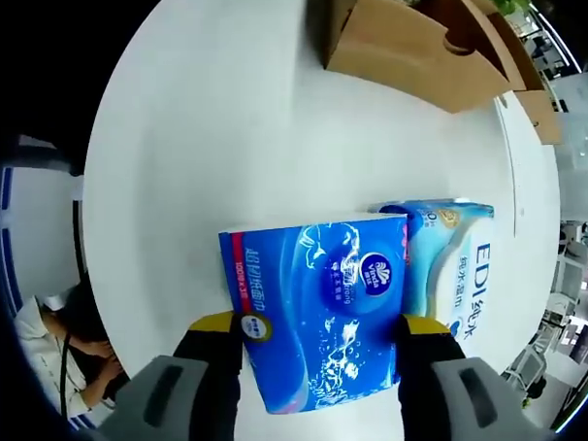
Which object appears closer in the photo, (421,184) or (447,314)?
(447,314)

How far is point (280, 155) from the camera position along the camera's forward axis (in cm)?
14.3

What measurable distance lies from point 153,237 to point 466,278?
225 millimetres

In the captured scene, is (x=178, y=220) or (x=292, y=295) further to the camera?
(x=178, y=220)

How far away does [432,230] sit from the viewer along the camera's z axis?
97 mm

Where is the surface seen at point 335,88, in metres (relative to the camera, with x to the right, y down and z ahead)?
(0.033, -0.111, 0.145)

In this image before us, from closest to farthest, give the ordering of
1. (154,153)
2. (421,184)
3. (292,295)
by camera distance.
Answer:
(292,295), (154,153), (421,184)

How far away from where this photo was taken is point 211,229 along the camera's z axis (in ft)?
0.46

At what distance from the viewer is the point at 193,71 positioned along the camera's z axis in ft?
0.43

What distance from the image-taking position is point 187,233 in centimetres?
13.9

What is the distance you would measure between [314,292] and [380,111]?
0.16 meters

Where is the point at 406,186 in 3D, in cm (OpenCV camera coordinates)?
(9.4, -3.0, 15.4)

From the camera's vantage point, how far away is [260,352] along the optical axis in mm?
88

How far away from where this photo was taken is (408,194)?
0.15 meters

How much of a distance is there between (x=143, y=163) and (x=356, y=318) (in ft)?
0.62

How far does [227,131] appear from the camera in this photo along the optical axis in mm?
139

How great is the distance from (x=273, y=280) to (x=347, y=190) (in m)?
0.09
